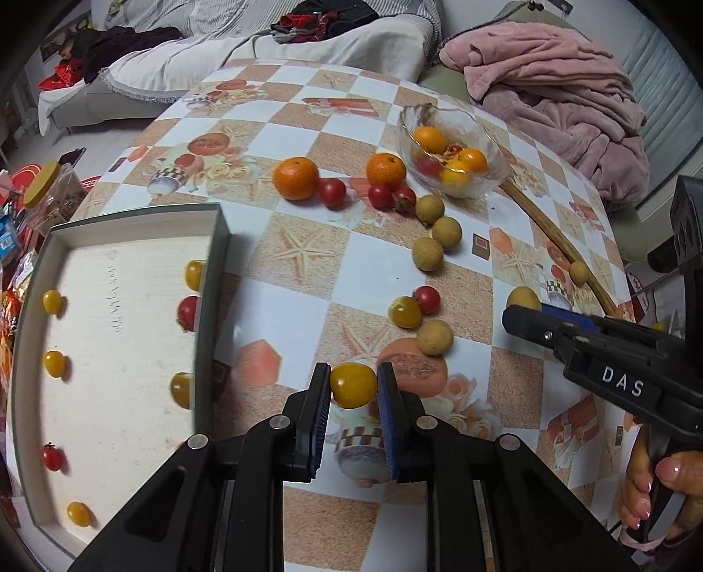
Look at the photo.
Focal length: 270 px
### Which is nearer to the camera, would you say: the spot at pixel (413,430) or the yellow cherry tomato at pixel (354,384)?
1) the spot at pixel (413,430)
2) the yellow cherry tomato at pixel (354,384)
1)

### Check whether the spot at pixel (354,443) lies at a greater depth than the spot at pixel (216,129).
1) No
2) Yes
1)

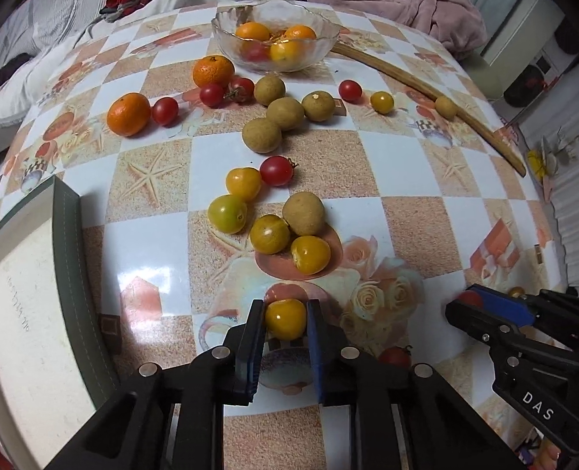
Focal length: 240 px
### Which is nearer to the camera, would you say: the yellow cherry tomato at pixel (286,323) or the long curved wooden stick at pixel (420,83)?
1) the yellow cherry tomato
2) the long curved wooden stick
1)

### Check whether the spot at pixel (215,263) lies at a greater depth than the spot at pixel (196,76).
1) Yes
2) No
2)

